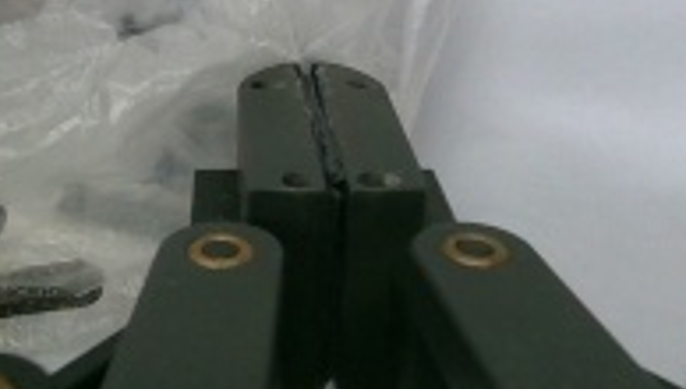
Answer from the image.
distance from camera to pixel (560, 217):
13 centimeters
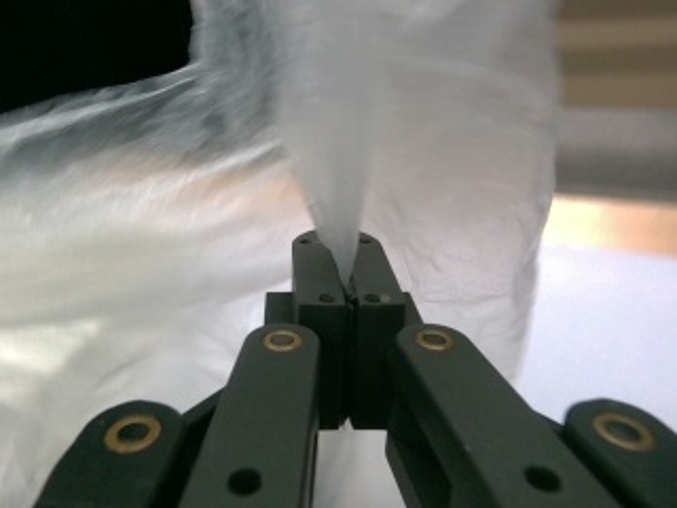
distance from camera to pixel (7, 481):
27 centimeters
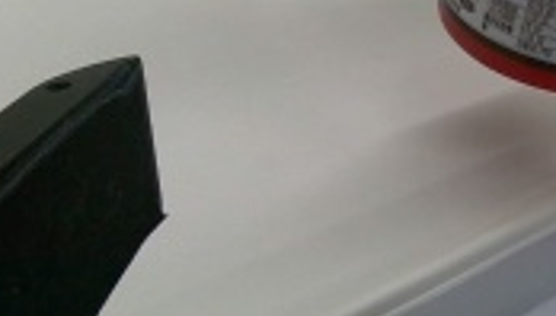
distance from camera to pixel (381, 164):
21 centimeters
